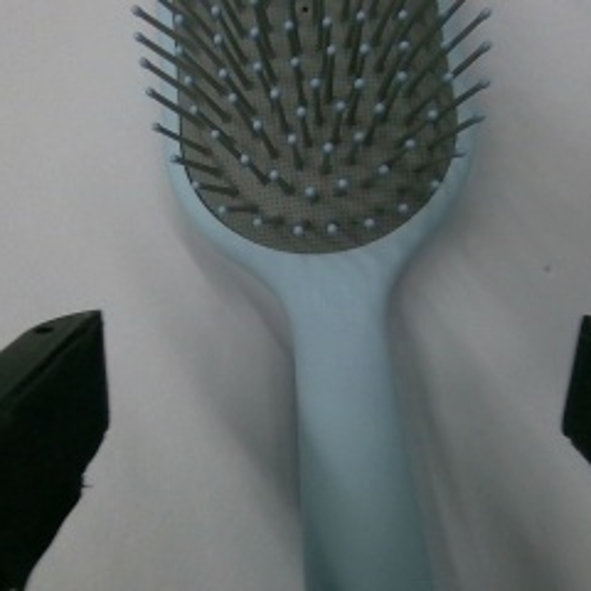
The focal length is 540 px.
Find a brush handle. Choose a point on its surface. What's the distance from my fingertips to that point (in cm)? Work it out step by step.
Where the fingertips would meet: at (324, 326), depth ~ 11.2 cm
Brush handle: at (365, 535), depth ~ 10.9 cm
Ahead = object depth - fingertip depth = 10.9 - 11.2 = -0.3 cm
Right of the fingertips ~ 0.8 cm
Down from the fingertips ~ 4.2 cm
Straight-line distance = sqrt(ahead**2 + right**2 + down**2) = sqrt((-0.3)**2 + 0.8**2 + 4.2**2) = 4.3 cm
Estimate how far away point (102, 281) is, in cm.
14.1
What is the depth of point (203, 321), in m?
0.137
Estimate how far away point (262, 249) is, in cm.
12.0
